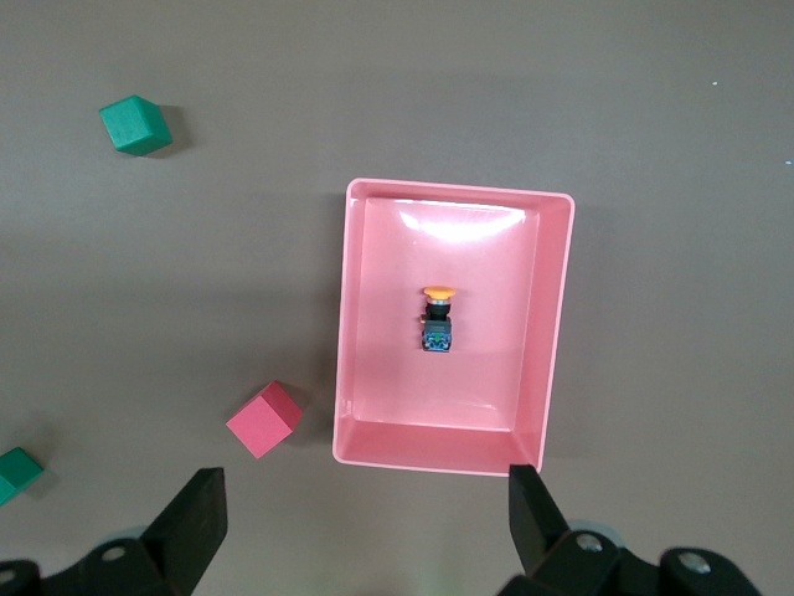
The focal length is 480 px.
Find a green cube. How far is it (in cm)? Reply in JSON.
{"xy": [133, 121], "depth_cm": 54.5}
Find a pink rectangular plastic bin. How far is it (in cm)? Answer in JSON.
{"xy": [464, 410], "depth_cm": 64.0}
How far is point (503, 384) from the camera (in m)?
0.632
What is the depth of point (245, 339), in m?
0.634
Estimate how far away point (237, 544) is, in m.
0.683
